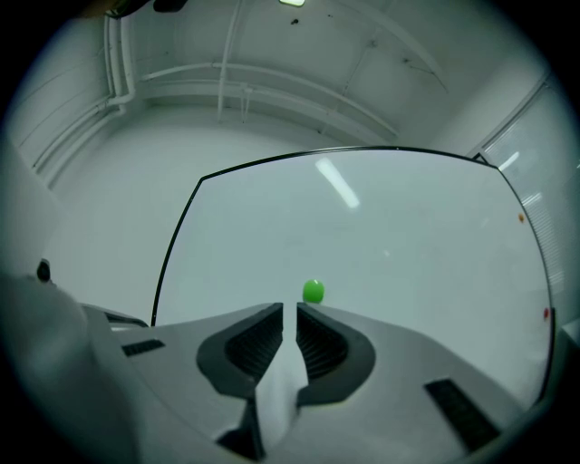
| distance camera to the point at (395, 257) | 181 mm |
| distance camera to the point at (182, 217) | 346 mm |
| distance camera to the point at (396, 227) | 201 mm |
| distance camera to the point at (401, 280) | 164 mm |
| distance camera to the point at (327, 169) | 297 mm |
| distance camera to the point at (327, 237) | 222 mm |
